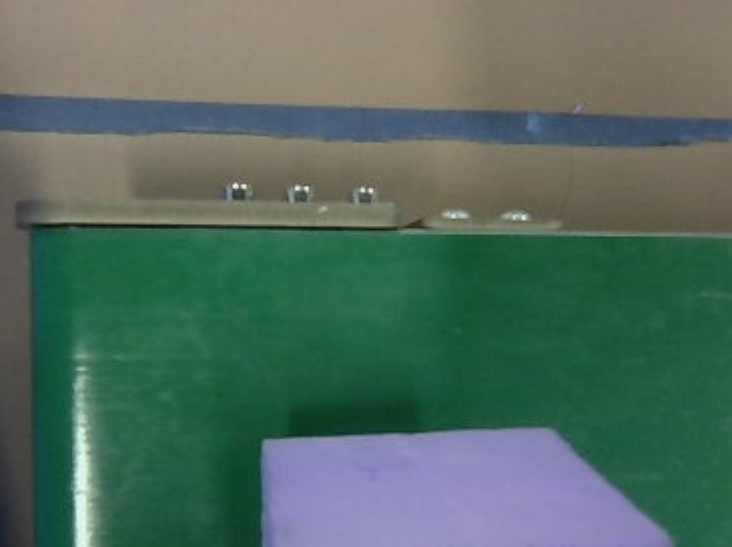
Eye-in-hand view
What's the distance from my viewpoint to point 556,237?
From where the picture was taken, point 556,237 is about 0.214 metres away.
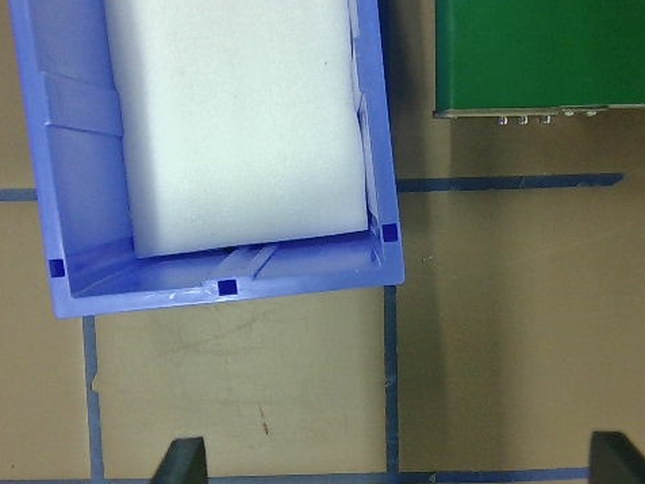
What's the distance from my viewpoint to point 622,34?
From where the picture was taken, point 622,34 is about 0.397 metres away.
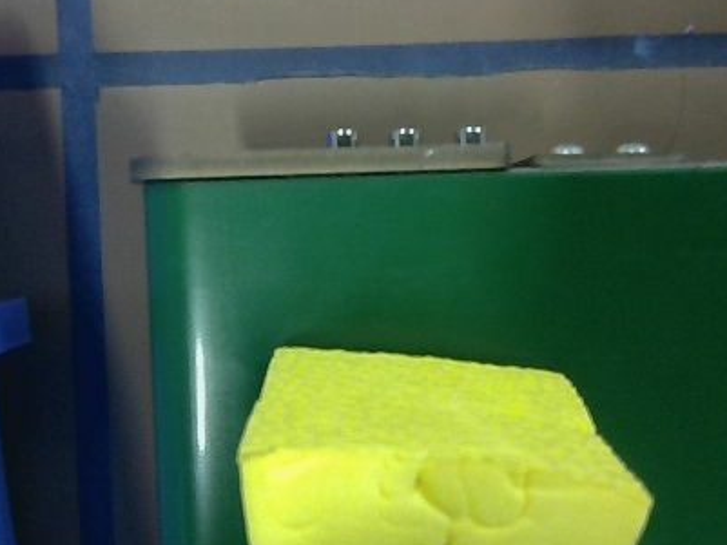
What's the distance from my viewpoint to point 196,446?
From where the picture was taken, point 196,446 is about 0.182 metres away.
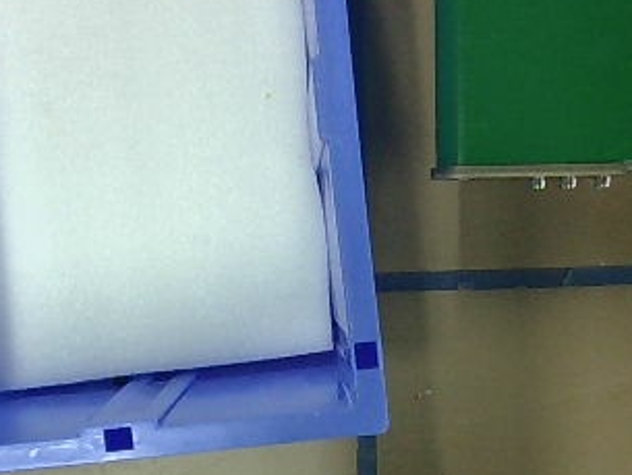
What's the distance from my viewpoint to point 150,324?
From where the picture was taken, point 150,324 is about 0.451 metres away.
